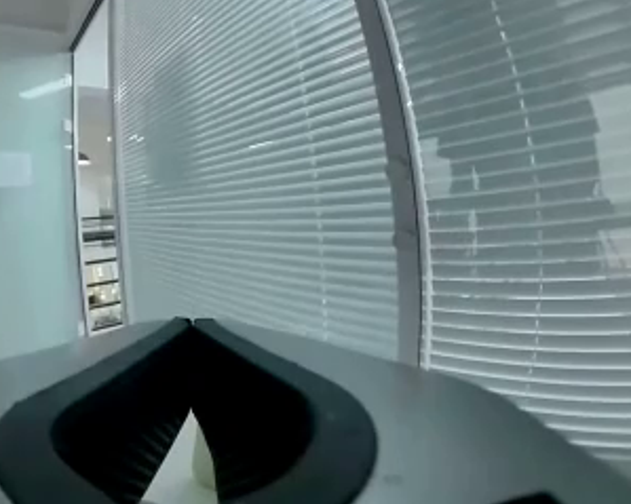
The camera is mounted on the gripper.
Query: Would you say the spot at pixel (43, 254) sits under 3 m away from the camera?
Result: yes
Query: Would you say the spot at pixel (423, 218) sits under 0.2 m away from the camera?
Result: no
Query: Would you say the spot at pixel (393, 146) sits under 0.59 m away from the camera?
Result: yes
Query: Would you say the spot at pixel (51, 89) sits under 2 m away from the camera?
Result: yes
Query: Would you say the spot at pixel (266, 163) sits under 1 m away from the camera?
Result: yes
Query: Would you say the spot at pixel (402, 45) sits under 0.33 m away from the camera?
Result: no
